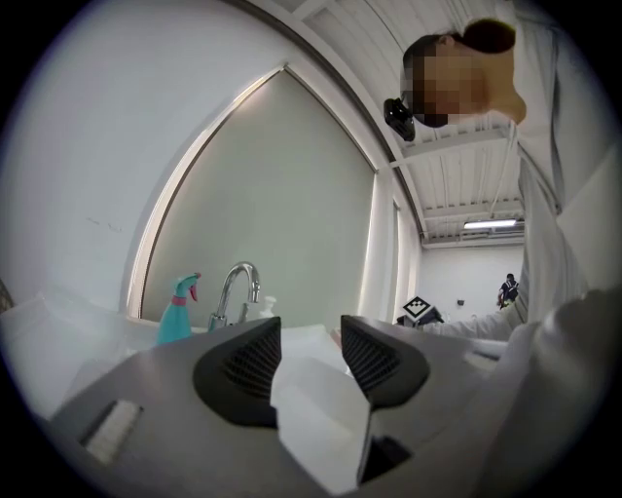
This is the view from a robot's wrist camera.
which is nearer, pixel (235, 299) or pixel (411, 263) Pixel (235, 299).
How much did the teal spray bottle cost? I can't tell the price of the bottle from the photo.
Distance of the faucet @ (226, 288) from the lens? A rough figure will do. 0.34 metres.
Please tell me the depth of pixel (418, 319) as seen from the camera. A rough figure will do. 0.28 metres.
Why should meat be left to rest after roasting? Resting lets the juices settle back into the meat, so less runs out when it is cut.
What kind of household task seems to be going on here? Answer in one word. Cleaning
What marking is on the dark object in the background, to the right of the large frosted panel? It has a black and white square pattern, set like a diamond.
